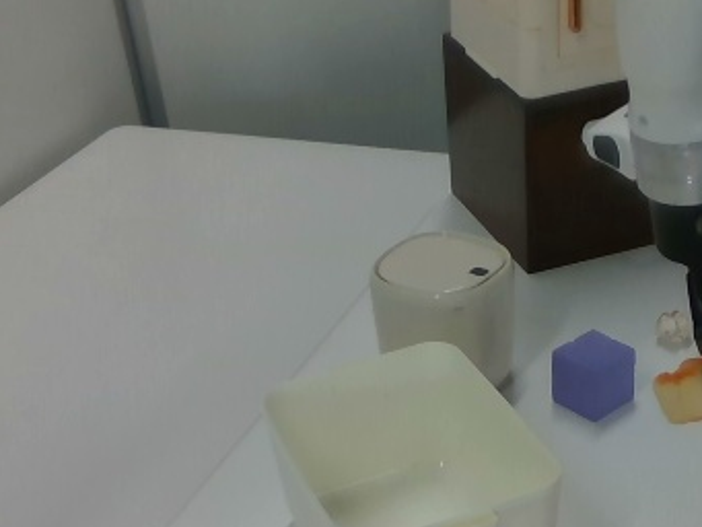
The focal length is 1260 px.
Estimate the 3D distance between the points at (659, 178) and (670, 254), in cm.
6.8
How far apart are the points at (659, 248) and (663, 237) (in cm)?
1.4
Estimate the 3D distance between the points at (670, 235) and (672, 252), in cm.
1.4
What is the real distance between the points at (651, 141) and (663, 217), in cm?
6.4
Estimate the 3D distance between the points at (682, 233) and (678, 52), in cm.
14.0
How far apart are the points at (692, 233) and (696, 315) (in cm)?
8.8
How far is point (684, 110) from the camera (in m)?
0.796
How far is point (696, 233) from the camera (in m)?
0.863
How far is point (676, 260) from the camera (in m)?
0.887
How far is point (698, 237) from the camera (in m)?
0.864
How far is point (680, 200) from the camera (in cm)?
84.1
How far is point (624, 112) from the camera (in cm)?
89.3
